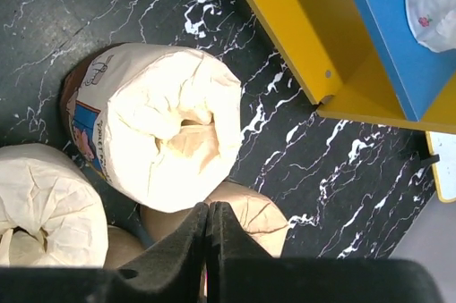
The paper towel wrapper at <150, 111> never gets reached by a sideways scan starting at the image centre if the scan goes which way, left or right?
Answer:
Right
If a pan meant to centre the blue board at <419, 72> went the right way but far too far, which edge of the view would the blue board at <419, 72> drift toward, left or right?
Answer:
Left
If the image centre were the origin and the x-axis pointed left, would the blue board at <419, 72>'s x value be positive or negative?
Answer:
Negative
